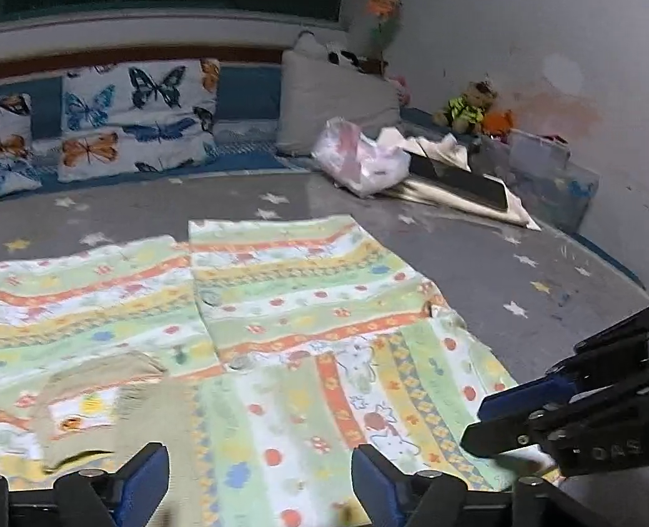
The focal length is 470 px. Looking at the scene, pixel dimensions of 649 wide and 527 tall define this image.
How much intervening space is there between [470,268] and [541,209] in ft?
4.201

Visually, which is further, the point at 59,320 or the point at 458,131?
the point at 458,131

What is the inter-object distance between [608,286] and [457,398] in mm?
349

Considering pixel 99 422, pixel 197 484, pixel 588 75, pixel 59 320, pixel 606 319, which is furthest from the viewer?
pixel 588 75

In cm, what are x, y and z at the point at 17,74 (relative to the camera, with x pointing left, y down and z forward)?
(126.3, -88.9, 157.5)

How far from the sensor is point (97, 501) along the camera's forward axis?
0.075m

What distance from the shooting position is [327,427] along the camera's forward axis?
222mm

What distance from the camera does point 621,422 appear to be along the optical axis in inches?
5.53

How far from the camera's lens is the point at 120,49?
5.884 ft

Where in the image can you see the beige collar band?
[165,420]

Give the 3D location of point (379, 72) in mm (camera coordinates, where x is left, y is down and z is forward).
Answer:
(-333, -1088, 2480)

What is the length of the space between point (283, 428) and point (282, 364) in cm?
4.8

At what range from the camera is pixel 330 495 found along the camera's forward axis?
179mm

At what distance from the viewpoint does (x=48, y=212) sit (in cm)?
42.7

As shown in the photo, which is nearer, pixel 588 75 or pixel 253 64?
pixel 588 75

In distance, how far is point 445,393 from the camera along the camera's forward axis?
26.2 centimetres

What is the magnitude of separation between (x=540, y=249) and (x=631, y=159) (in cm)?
128.6

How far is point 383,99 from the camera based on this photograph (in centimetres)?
207.2
